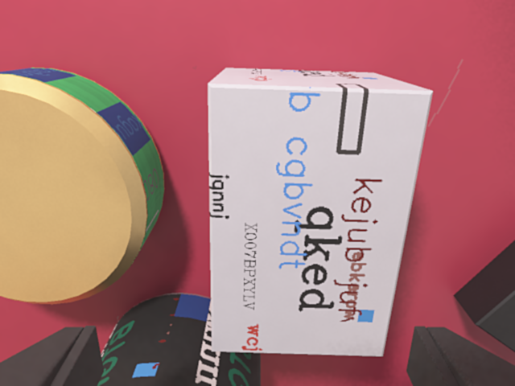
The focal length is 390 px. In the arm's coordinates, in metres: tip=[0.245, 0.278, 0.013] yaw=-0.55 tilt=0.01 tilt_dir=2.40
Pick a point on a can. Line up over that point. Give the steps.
Can: at (71, 186)
Spot straight below the gripper: (256, 274)
Error right in the image ≈ -0.061 m
Error up in the image ≈ 0.020 m
Image right, in the arm's axes = (cos(yaw), sin(yaw)) = (cos(-0.55), sin(-0.55)) = (0.853, -0.523)
Image up, in the arm's axes = (-sin(yaw), cos(yaw)) = (0.523, 0.853)
Move = error right · image right + error up · image up = -0.061 · (0.853, -0.523) + 0.020 · (0.523, 0.853) = (-0.042, 0.049) m
Target = tip + move = (0.245, 0.278) + (-0.042, 0.049) = (0.203, 0.327) m
Distance to move = √((-0.042)² + 0.049²) = 0.065 m
Already lined up (within 0.02 m)? 0.065 ≥ 0.02, so no
